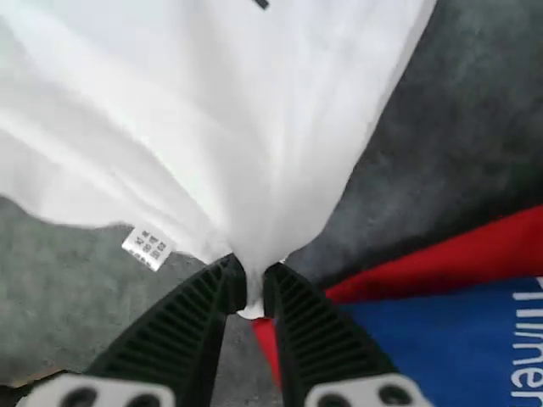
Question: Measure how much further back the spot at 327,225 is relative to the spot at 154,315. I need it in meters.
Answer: About 0.086 metres.

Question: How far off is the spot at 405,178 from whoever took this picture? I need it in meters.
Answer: About 0.168 metres.

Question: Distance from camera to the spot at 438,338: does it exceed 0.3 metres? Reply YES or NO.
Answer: NO.

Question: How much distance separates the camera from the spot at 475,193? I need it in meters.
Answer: About 0.170 metres.

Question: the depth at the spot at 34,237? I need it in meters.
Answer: About 0.196 metres.

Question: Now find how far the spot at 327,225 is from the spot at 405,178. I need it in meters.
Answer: About 0.042 metres.

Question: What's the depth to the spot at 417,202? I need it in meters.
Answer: About 0.174 metres.

